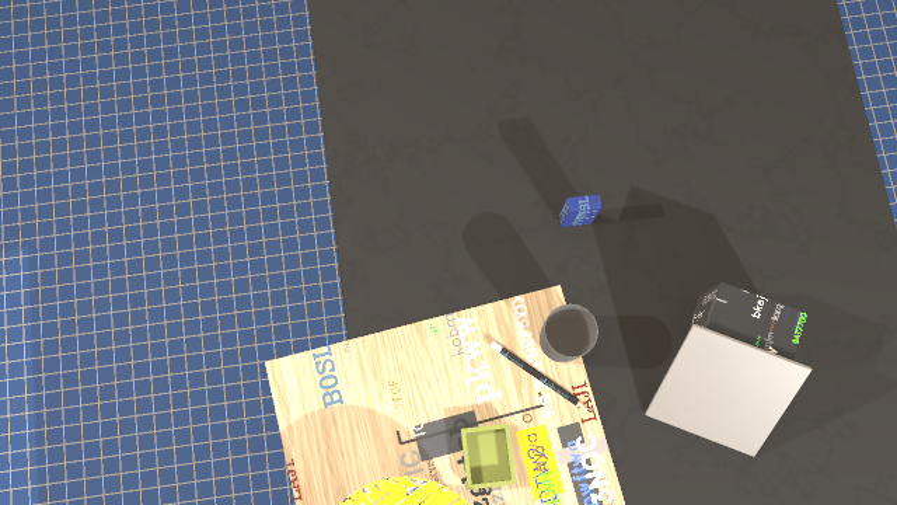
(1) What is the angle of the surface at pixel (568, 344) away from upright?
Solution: Roughly 90°
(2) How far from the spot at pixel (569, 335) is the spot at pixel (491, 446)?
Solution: Roughly 170 mm
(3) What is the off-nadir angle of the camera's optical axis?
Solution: Roughly 13°
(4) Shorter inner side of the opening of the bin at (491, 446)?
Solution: Roughly 48 mm
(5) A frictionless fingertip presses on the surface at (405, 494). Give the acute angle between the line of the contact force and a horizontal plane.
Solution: Roughly 50°
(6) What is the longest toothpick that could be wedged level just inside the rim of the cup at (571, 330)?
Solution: Roughly 61 mm
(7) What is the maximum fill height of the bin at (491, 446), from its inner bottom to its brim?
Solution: Roughly 15 mm
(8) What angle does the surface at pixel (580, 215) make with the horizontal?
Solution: Roughly 89°
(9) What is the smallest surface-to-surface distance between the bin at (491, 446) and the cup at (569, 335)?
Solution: Roughly 96 mm
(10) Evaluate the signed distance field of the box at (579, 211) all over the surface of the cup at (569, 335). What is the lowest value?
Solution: Roughly 116 mm
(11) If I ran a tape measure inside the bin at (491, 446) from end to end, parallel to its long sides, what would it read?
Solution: Roughly 61 mm
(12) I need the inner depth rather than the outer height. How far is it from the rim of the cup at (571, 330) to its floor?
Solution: Roughly 84 mm
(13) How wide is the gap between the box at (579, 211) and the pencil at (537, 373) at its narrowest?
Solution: Roughly 174 mm
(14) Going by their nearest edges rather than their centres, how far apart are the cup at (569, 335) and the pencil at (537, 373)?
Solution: Roughly 21 mm
